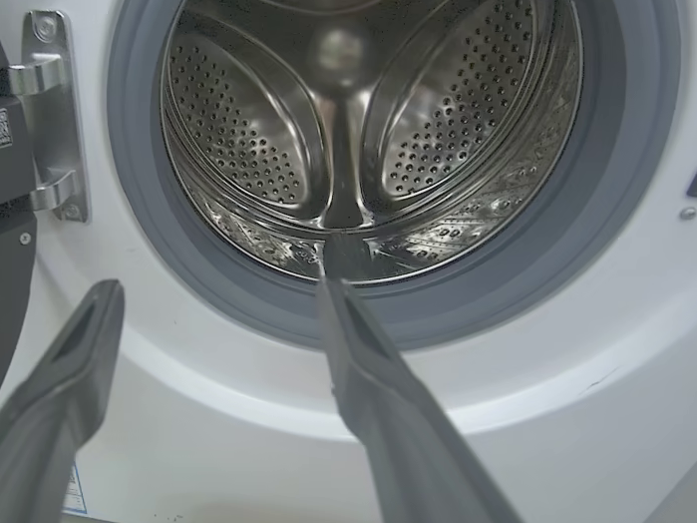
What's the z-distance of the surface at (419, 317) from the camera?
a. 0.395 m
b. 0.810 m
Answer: a
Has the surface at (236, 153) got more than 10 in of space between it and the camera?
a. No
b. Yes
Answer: b
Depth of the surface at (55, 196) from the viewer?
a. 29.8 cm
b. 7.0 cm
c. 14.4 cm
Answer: a
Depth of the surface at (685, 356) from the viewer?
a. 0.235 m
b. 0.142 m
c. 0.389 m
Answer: c
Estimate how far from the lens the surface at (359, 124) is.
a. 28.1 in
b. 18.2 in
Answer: a
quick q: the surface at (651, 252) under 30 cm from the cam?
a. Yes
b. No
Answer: b
